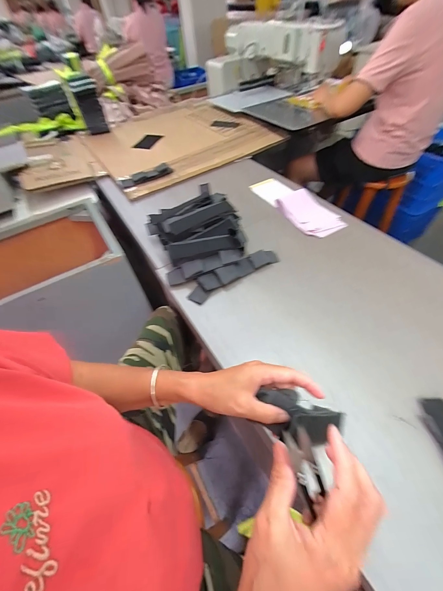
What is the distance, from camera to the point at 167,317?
636mm

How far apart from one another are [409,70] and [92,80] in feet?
4.497

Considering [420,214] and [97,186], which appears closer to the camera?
[97,186]

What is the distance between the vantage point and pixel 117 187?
0.925 metres

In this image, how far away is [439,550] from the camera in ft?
1.084

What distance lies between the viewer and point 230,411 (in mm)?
260

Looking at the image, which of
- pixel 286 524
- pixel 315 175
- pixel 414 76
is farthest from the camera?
pixel 315 175

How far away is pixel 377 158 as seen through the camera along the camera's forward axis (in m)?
1.053

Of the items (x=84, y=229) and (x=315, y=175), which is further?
(x=315, y=175)

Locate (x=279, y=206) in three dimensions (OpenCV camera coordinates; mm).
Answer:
(186, -285, 757)

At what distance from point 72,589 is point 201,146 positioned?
4.233 feet

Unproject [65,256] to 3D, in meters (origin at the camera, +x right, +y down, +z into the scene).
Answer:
(-0.688, -0.174, 1.047)

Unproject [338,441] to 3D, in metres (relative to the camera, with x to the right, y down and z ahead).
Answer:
(0.095, 0.118, 0.192)

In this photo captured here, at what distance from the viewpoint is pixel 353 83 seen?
86.0 centimetres

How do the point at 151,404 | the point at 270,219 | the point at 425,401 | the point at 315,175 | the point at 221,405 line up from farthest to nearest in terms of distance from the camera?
the point at 315,175, the point at 270,219, the point at 425,401, the point at 151,404, the point at 221,405

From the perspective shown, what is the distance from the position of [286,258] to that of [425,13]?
855mm

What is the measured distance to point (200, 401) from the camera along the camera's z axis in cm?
26.9

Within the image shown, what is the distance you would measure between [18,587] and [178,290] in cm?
50.3

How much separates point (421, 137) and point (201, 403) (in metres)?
1.368

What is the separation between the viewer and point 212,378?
278 millimetres

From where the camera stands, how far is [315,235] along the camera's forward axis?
69.0 cm

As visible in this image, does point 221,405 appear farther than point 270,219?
No

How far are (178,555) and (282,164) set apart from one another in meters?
1.635
